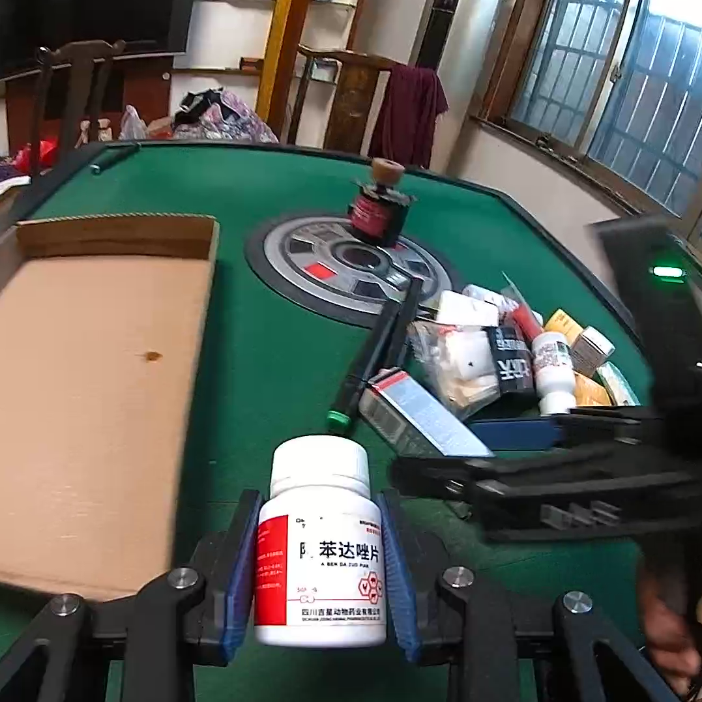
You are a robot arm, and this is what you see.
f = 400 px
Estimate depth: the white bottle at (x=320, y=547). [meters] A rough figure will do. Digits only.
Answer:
0.09
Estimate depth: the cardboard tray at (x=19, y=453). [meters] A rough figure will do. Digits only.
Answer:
0.18
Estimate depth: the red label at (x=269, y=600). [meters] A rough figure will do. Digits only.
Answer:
0.09
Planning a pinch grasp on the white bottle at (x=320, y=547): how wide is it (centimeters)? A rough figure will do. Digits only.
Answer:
3
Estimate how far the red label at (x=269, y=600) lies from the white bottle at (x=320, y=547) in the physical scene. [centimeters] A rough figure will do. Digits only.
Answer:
2
